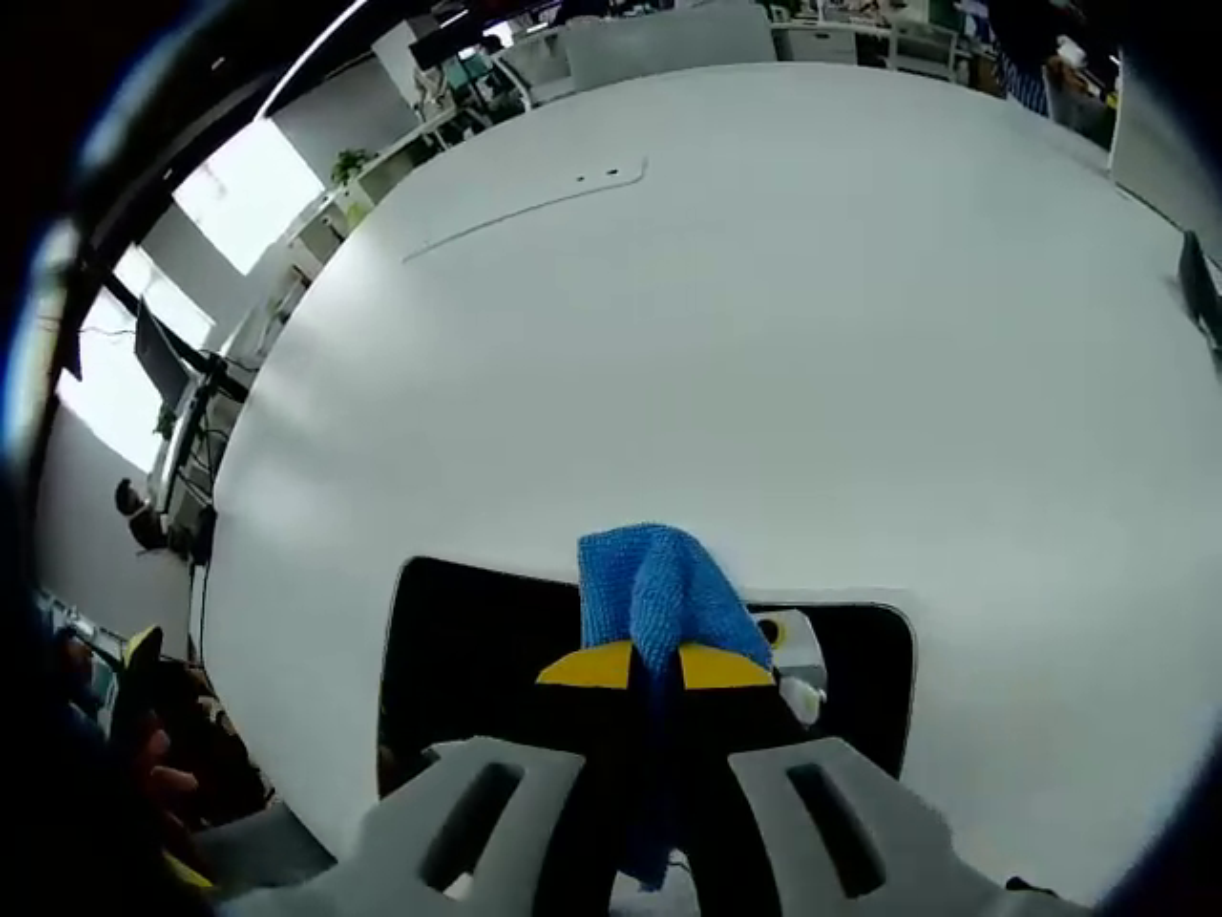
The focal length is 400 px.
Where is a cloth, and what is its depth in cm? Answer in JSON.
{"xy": [655, 591], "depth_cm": 10.6}
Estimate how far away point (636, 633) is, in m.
0.100
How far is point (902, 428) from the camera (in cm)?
13.7
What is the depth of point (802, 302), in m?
0.175
